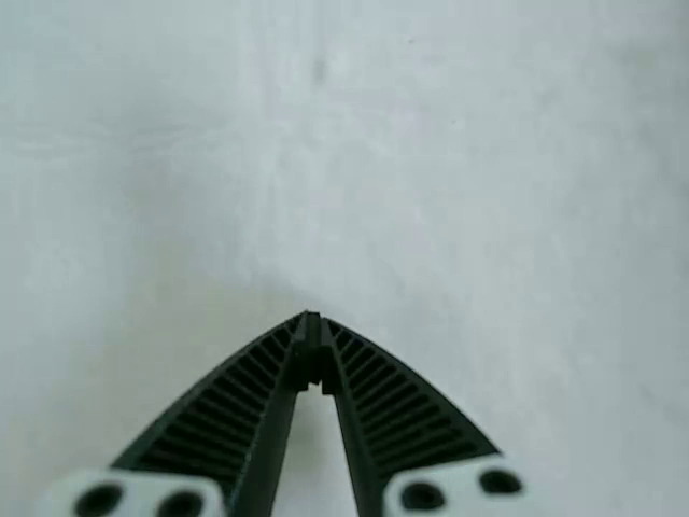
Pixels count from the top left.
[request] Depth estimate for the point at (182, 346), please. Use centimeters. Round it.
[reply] About 16 cm
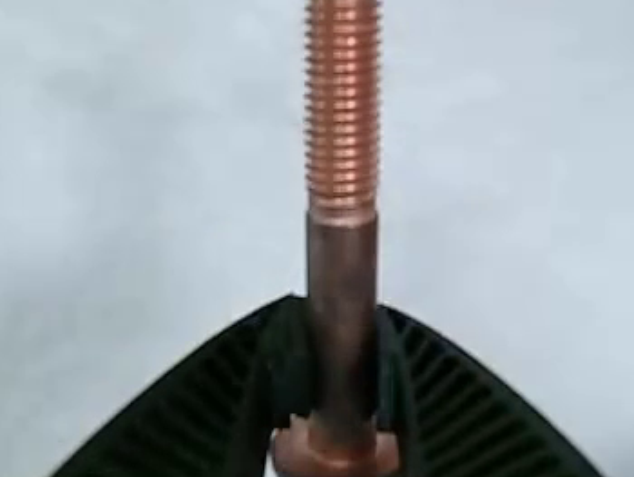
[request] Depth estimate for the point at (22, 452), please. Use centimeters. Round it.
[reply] About 24 cm
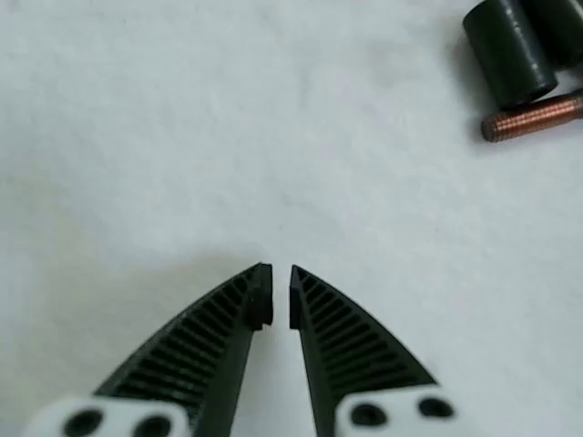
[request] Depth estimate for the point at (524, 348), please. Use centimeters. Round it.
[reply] About 13 cm
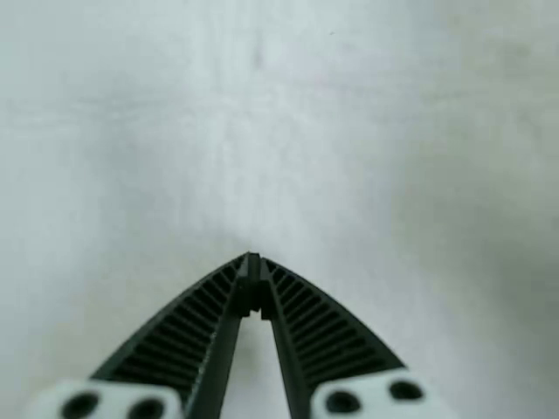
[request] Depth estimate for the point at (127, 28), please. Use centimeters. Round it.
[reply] About 18 cm
